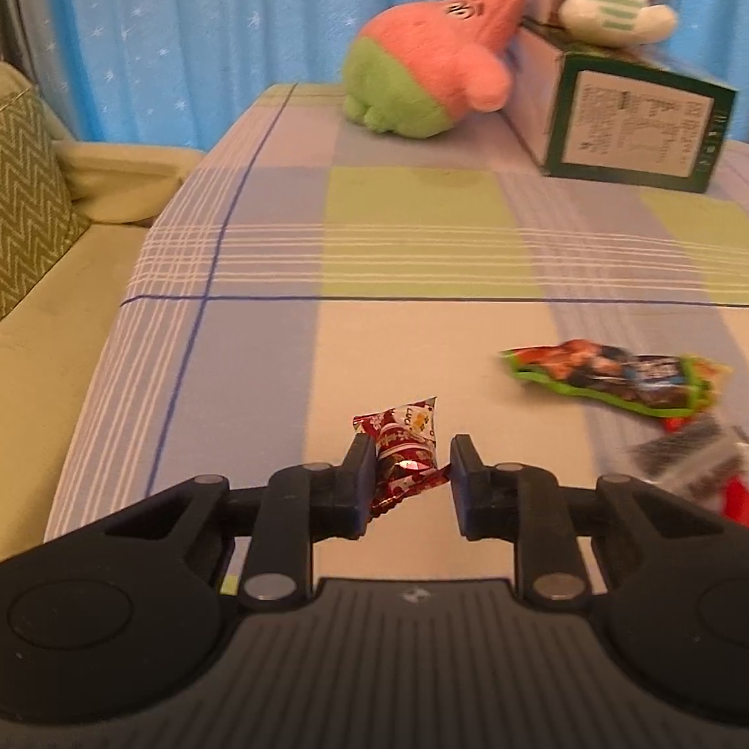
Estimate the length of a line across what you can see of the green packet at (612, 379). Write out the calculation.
Real size ≈ 3.1 cm
Opposite edges: (609, 404), (618, 347)
Size in pixels = √((618 - 609)² + (404 - 347)²) = 58 px
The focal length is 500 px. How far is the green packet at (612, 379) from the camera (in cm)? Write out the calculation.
Depth = focal length × real size / size in pixels = 500 × 3.1 / 58 = 26.7 cm
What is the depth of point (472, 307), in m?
0.308
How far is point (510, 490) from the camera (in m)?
0.100
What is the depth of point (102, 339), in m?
0.693
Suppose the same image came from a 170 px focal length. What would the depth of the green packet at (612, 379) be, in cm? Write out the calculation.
Depth = focal length × real size / size in pixels = 170 × 3.1 / 58 = 9.1 cm
